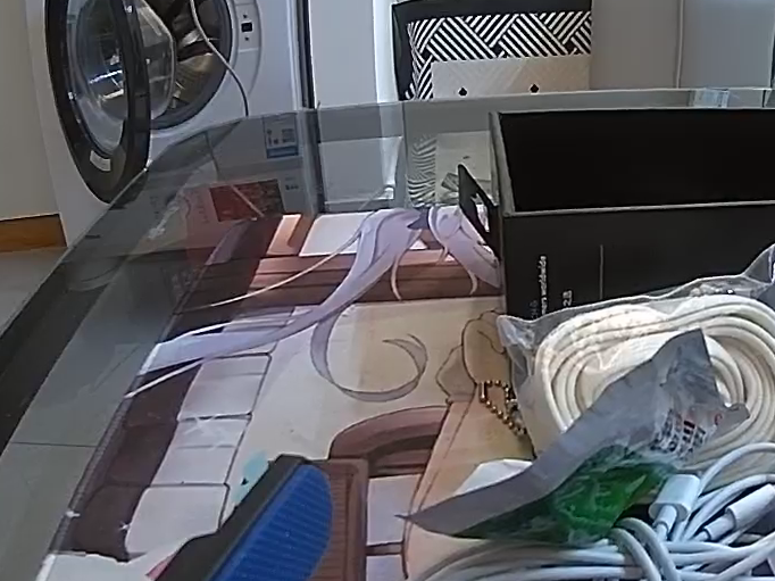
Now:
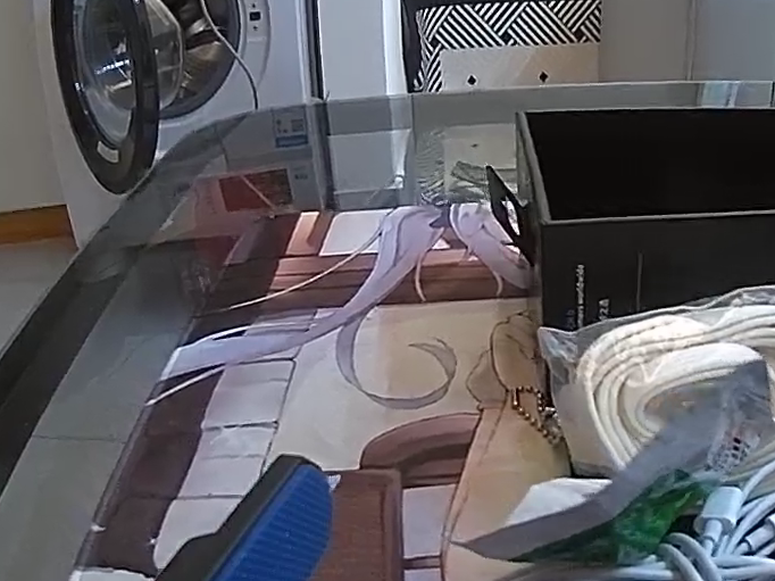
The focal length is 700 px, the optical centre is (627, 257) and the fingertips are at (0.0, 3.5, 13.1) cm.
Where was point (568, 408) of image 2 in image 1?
[528, 397]
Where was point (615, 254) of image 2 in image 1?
[577, 245]
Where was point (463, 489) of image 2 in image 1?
[427, 479]
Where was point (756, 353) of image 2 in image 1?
[711, 338]
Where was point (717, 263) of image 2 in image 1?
[682, 256]
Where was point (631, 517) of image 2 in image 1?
[572, 494]
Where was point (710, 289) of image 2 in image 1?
[670, 279]
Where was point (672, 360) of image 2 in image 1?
[629, 348]
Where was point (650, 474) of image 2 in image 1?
[589, 446]
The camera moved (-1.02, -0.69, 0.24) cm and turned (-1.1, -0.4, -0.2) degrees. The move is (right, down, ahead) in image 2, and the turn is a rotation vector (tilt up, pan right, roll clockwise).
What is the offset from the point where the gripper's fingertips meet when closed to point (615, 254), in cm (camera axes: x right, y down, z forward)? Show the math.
In image 1: (577, 245)
Lens distortion: small
Without the rotation = (577, 245) rotated by (1.1, 0.4, 0.2) degrees = (582, 231)
Disparity in x = 582 − 615 = -33 px
Pixels from centre = 582 − 627 = -45 px
Depth = (focal length × move right − pixels from centre × move ahead) ÷ disparity = (700 × (-1.02) − (-45) × 0.24) ÷ (-33) = (-714 − (-10.8)) ÷ (-33) = -703.2 ÷ (-33) = 21.3 cm
Right of the camera = (x − centre x) × depth ÷ focal length = (615 − 627) × 21.3 ÷ 700 = -0.4 cm
Down from the camera = (y − centre y) × depth ÷ focal length = (254 − 257) × 21.3 ÷ 700 = -0.1 cm
From the fingertips = (right, down, depth) − fingertips = (-0.4, -0.1, 21.3) − (0.0, 3.5, 13.1) = (-0.4, -3.6, 8.2) cm
If I closed now, would that point be between the fingertips? no
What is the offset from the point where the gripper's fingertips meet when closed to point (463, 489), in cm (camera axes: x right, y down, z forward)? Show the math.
In image 1: (427, 479)
Lens distortion: too large to triangulate
Depth by eye ≈ 20.4 cm
Right of the camera ≈ -5.1 cm
Down from the camera ≈ 7.2 cm
From the fingertips = (right, down, depth) − fingertips = (-5.1, 7.2, 20.4) − (0.0, 3.5, 13.1) = (-5.1, 3.7, 7.3) cm
If I closed now, would that point be between the fingertips? no
